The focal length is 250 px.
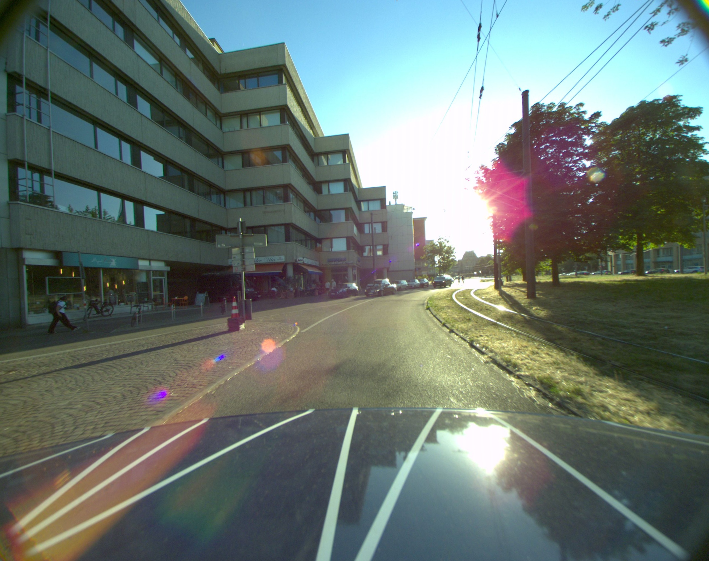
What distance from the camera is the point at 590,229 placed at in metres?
17.0

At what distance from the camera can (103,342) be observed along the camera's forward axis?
8971 millimetres

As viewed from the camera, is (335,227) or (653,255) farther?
(653,255)

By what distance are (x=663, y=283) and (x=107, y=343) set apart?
27.9 meters

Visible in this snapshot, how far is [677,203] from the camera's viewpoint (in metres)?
19.8

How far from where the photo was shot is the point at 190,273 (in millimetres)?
24288

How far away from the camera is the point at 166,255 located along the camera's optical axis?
715 inches

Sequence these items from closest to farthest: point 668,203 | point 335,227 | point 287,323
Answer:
point 287,323, point 668,203, point 335,227

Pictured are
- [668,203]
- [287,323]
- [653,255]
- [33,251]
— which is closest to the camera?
[287,323]

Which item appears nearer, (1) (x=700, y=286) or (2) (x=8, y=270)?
(2) (x=8, y=270)

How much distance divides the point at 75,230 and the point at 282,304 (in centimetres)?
1208

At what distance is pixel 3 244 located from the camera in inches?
426

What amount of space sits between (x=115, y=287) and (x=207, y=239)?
1054cm

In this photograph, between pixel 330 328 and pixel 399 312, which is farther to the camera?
pixel 399 312

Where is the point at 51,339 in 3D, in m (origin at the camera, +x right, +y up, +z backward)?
(-12.07, -2.21, -9.85)

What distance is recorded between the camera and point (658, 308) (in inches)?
317

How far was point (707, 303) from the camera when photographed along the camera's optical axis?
776 centimetres

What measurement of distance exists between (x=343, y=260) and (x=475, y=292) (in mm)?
16734

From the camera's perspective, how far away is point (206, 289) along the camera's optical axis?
72.2ft

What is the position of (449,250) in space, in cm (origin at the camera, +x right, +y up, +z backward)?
(2683, 933, -7123)

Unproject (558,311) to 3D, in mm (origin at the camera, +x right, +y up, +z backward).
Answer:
(7999, -1097, -9808)

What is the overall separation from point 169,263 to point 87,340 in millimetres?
11105

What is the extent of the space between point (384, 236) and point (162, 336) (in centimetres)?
3644
